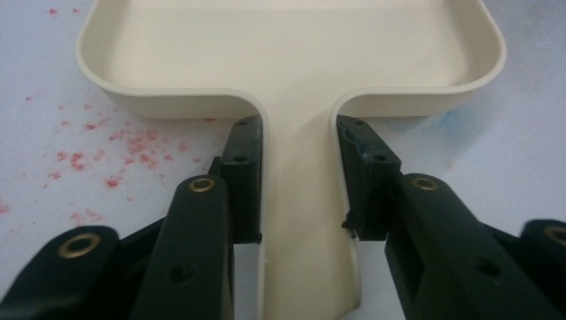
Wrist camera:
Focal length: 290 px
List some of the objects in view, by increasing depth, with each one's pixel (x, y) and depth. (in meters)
- red crumb: [92, 216], 0.120 m
- red crumb: [112, 182], 0.125 m
- red crumb: [75, 158], 0.128 m

